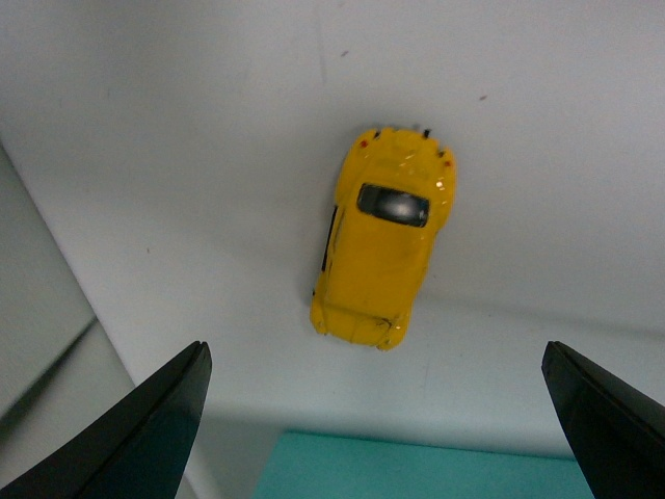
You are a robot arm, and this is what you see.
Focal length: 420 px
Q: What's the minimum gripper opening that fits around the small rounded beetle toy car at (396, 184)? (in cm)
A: I'd say 4.1 cm.
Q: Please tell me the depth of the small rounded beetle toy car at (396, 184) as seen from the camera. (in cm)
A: About 15.3 cm.
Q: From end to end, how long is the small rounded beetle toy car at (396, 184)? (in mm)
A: 98 mm.
